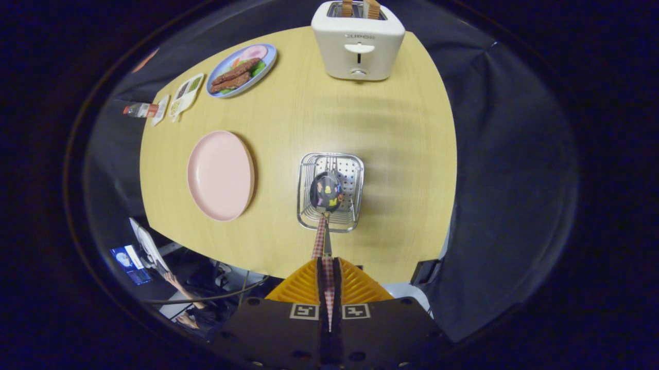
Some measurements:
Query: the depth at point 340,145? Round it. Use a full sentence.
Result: The image puts point 340,145 at a depth of 11 in.
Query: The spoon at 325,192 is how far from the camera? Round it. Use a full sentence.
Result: The depth of the spoon at 325,192 is 7 in.
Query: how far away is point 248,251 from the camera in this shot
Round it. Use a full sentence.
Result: The distance between the lens and point 248,251 is 13 in.
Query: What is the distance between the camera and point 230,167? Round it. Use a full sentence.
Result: The z-distance from the camera to point 230,167 is 12 in.
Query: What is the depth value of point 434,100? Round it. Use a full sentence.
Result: The depth at point 434,100 is 10 in.
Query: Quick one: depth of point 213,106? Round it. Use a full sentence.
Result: From the viewpoint of this photo, point 213,106 is 11 in away.
